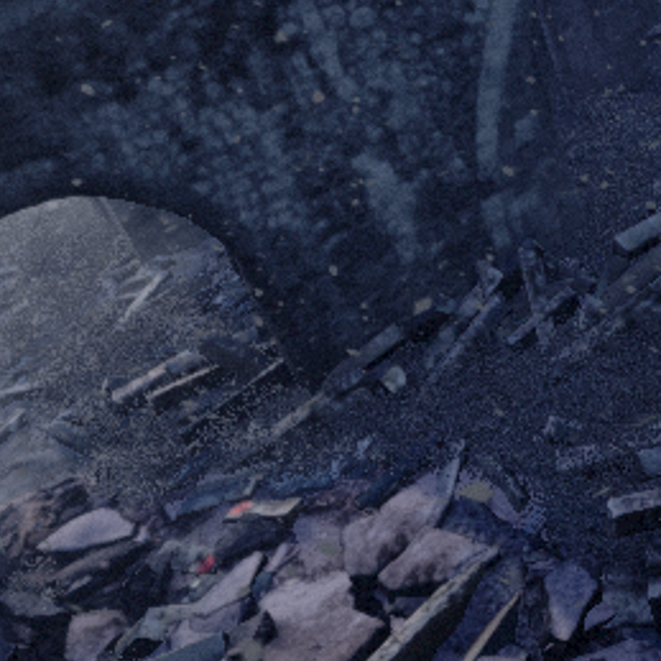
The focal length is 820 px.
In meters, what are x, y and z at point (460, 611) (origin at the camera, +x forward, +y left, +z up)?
(5.18, -0.83, -1.66)

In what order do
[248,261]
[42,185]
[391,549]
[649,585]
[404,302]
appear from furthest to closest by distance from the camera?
[404,302] > [248,261] > [42,185] > [391,549] > [649,585]

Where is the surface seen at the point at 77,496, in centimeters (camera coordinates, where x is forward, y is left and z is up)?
(831, 226, -145)

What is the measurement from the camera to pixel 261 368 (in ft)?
27.0

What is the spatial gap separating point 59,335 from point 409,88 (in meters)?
6.79

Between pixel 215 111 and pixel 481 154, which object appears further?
pixel 481 154

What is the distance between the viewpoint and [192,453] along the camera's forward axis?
26.0 feet

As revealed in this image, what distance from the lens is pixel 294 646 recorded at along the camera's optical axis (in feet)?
17.8

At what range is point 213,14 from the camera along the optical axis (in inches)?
242

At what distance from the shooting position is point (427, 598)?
17.9 feet

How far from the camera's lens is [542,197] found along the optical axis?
25.6 feet

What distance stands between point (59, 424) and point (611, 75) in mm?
8466

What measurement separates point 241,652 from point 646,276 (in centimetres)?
413

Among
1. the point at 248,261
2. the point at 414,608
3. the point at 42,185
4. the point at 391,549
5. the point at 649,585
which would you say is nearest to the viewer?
the point at 649,585

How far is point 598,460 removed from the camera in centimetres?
543

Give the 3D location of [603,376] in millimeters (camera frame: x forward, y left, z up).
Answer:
(5780, -1988, -314)

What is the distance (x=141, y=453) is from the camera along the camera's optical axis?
8.07 metres

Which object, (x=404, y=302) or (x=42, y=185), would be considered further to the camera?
(x=404, y=302)

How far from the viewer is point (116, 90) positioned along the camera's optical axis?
6.11 metres

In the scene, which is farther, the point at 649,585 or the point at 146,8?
the point at 146,8

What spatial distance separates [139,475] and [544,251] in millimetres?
4260

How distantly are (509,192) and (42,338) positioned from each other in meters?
7.17

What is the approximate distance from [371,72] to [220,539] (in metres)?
3.99
